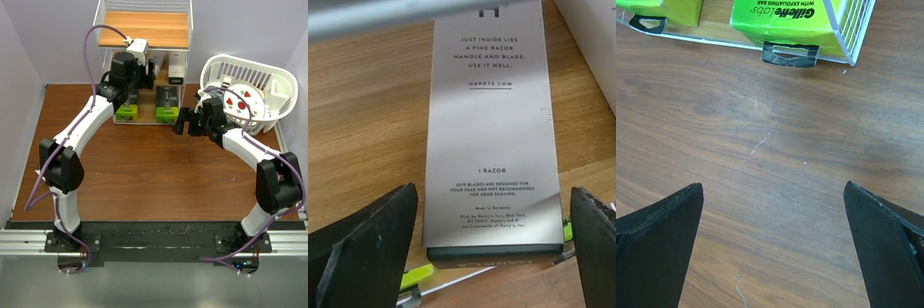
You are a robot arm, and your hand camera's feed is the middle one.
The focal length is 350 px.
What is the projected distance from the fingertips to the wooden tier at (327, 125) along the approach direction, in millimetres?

49 millimetres

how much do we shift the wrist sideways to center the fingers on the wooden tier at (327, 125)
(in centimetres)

left: 9.1 centimetres

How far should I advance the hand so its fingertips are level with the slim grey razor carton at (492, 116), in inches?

1.2 inches

